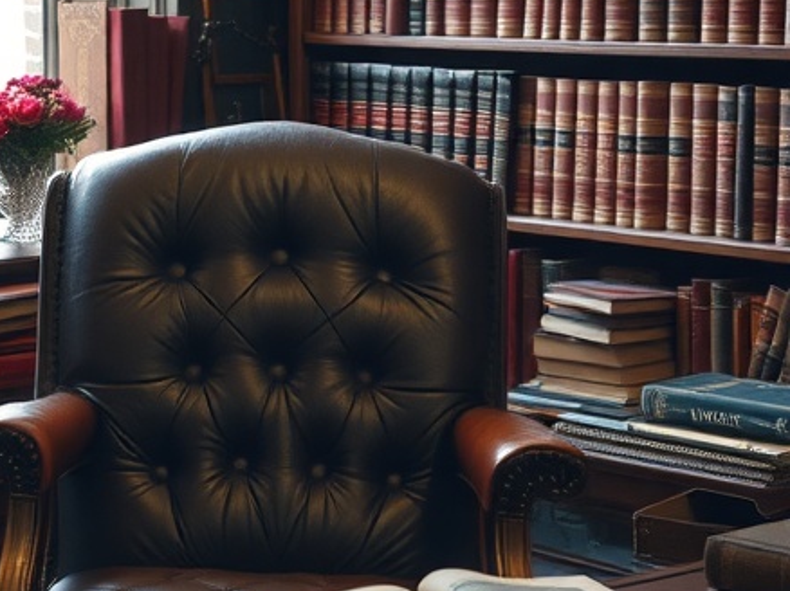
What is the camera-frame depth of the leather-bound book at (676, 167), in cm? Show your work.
Edge pixels: (681, 83), (676, 233)
Real size across the view ≈ 24.6 cm
Size in pixels = √((681 − 676)² + (233 − 83)²) = 150 px
Focal length ≈ 2100 px
Distance from the camera = focal length × real size / size in pixels = 2100 × 24.6 / 150 = 344.4 cm
